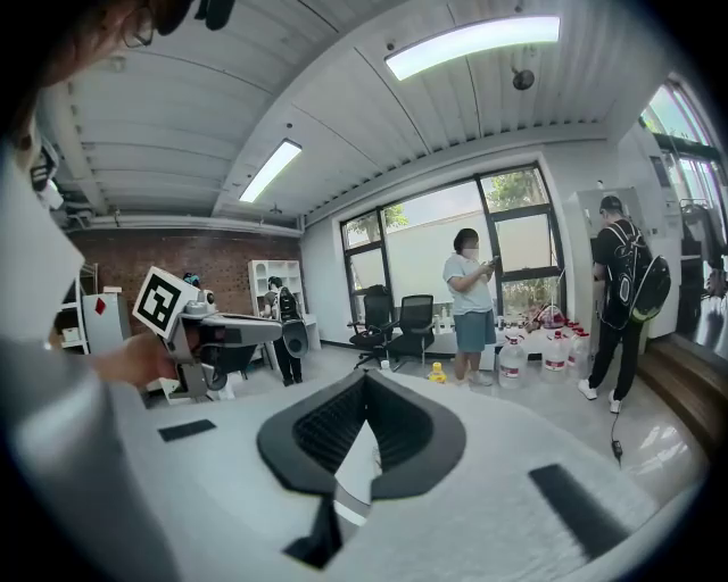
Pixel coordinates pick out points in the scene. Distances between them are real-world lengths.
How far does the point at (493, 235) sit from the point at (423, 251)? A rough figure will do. 3 feet.
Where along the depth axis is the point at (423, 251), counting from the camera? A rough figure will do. 9 feet.
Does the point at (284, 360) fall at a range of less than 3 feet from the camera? No.
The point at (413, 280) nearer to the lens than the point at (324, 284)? Yes.
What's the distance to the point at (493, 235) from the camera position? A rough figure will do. 7 feet.
